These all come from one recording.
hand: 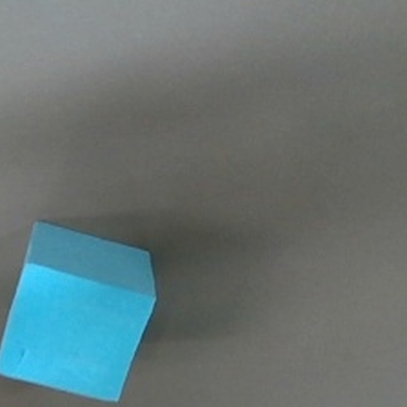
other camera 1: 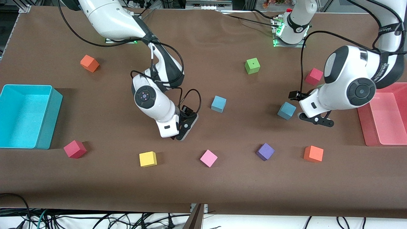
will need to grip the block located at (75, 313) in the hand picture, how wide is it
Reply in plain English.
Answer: Roughly 6.2 centimetres.
